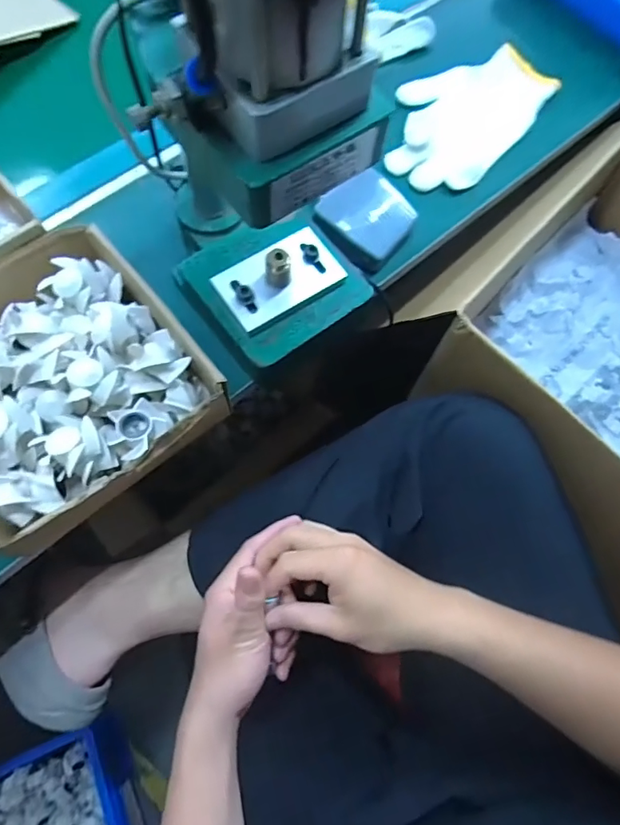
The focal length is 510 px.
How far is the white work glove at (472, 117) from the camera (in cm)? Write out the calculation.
Edges: (516, 49), (392, 176)
True size ≈ 19.8 cm
Apparent size = sqrt((516 - 392)^2 + (176 - 49)^2) = 177 px
Distance = focal length * true size / apparent size = 510 * 19.8 / 177 = 57.1 cm
